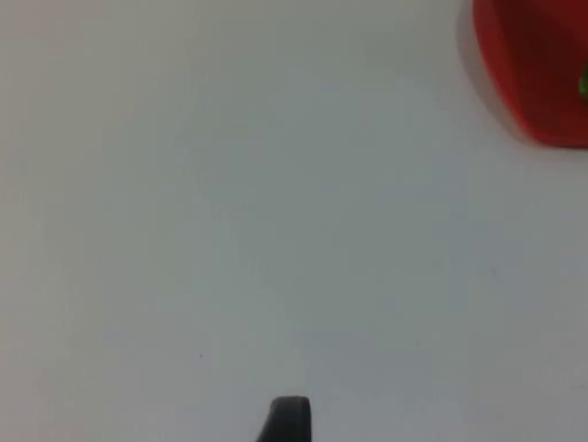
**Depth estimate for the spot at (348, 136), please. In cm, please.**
59.7 cm

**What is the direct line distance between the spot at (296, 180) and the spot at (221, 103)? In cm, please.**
11.5 cm

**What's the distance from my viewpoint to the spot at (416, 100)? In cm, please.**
63.3 cm

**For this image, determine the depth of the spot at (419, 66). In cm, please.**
66.6 cm

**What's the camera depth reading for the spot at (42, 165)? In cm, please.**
56.0 cm

